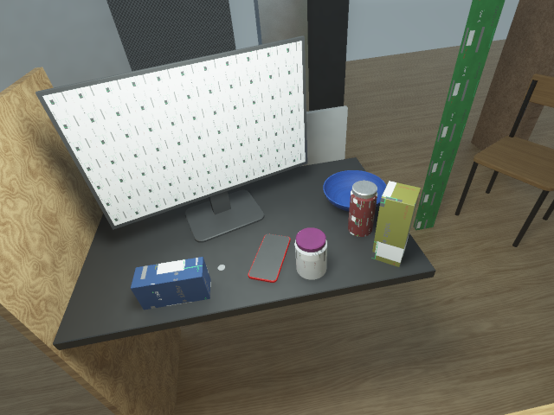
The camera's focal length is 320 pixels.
[request] Which one's nearer, the surface at <248, 188> or the surface at <155, 53>?
[reply] the surface at <248, 188>
[request] Which one's nearer, the surface at <131, 262> or the surface at <182, 71>?
[reply] the surface at <182, 71>
[request] Which one's nearer, the phone at <269, 258> or the box at <171, 283>?
[reply] the box
[request] Which one's nearer, the surface at <451, 284> or the monitor at <187, 134>?
[reply] the monitor at <187, 134>
[request] Which one's nearer, the surface at <512, 379> or the surface at <202, 127>?
[reply] the surface at <202, 127>
[request] Give an estimate of the distance between the surface at <182, 71> and the box at <171, 283>. [inches] No need to be exact. Say it as you would aloud.
[reply] nineteen inches
[request] Estimate the distance that separates the phone at <269, 258> and the monitor at <187, 134>. [inches] No need to be exact. Say it as you would aloud.
[reply] fifteen inches
